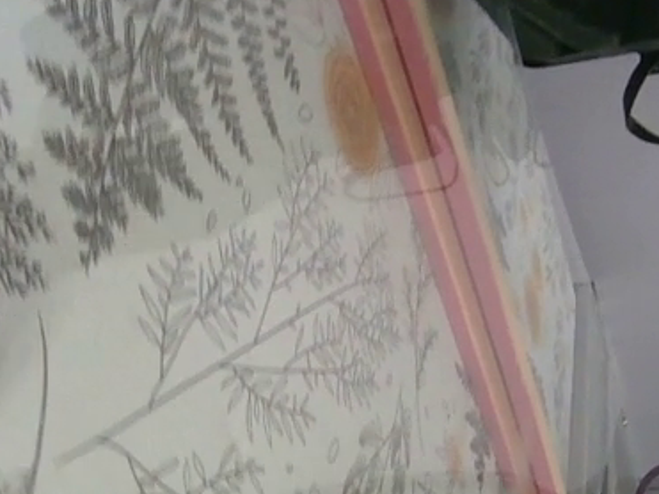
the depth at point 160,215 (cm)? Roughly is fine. 14
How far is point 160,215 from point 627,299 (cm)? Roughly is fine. 63
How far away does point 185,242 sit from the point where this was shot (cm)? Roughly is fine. 15
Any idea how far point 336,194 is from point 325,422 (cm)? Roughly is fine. 7
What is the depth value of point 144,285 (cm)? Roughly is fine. 14
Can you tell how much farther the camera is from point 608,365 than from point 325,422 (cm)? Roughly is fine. 51
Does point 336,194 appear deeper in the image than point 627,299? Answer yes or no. no
